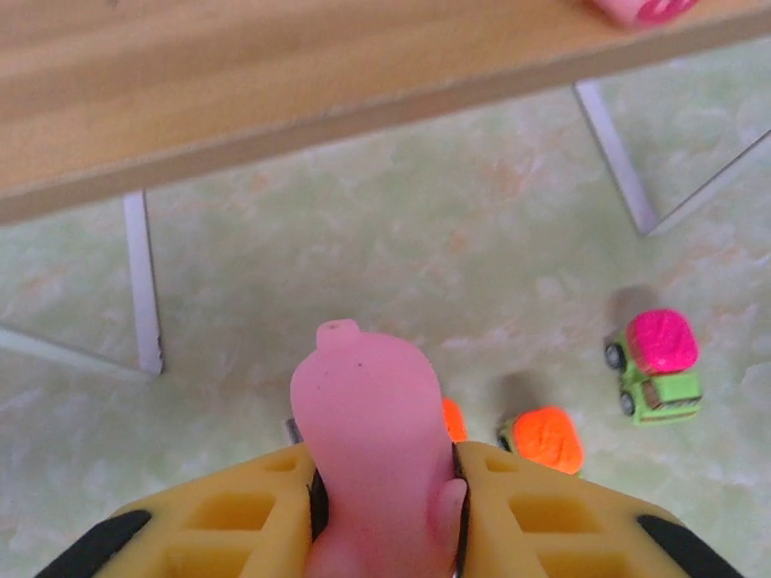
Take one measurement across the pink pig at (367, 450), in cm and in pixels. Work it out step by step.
True size ≈ 2.3 cm
Endpoints: (311, 456), (450, 443)
Apparent size = √((450 − 311)² + (456 − 443)²) = 140 px
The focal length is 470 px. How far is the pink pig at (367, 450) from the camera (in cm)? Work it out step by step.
Depth = focal length × true size / apparent size = 470 × 2.3 / 140 = 7.7 cm
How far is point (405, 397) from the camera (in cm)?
7.7
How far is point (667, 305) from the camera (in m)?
0.251
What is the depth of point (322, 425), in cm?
7.7
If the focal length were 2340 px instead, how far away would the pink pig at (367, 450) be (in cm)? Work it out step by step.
Depth = focal length × true size / apparent size = 2340 × 2.3 / 140 = 38.4 cm
